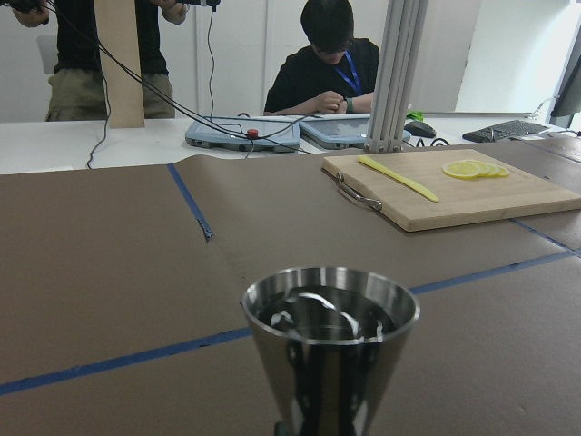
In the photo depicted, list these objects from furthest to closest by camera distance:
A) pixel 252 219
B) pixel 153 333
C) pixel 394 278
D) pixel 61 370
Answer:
pixel 252 219
pixel 394 278
pixel 153 333
pixel 61 370

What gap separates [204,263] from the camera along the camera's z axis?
498mm

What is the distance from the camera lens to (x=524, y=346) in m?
0.371

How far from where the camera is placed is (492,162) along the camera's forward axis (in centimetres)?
86.5

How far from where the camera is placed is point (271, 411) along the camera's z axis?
296 millimetres

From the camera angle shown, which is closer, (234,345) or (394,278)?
(234,345)

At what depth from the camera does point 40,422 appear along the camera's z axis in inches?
10.99

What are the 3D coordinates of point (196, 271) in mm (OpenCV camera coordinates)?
(-108, 58, 481)

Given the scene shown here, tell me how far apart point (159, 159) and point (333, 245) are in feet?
1.768

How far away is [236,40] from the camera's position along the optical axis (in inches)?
93.98

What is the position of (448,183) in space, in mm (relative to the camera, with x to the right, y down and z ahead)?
(272, -64, 727)

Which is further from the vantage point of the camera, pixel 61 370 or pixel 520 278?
pixel 520 278

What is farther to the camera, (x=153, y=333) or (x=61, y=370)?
(x=153, y=333)

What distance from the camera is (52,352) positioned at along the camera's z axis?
1.128 ft

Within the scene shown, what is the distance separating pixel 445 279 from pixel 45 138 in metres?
1.049

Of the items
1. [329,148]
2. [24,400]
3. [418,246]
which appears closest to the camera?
[24,400]

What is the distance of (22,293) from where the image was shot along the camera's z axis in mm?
423

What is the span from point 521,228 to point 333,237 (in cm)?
27.8

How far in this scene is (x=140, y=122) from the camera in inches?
47.34

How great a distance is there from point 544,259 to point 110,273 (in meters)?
0.523

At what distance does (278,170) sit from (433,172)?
305 millimetres

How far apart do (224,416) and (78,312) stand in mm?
195

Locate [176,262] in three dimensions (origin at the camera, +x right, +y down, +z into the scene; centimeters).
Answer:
(-13.5, 5.0, 49.7)
